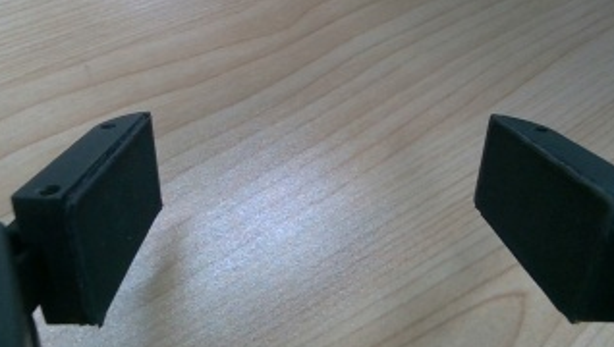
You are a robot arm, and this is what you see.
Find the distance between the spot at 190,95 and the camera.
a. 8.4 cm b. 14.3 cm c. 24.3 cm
b
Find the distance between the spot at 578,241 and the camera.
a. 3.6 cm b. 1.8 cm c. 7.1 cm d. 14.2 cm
c
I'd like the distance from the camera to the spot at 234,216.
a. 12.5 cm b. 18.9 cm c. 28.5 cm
a
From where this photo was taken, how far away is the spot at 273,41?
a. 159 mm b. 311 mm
a
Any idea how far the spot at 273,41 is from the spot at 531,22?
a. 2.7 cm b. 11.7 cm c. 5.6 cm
b
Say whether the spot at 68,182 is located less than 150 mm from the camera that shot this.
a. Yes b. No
a
